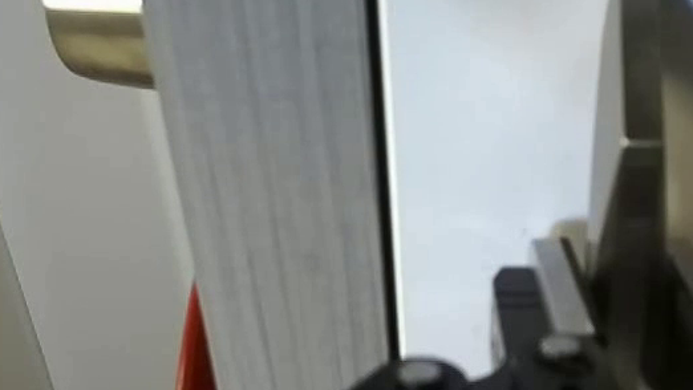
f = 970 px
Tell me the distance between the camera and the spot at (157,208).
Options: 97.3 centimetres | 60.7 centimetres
97.3 centimetres
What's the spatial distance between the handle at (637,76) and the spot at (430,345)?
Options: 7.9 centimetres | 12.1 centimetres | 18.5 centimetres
7.9 centimetres
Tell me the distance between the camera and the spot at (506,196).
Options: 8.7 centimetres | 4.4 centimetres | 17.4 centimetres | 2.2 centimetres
17.4 centimetres
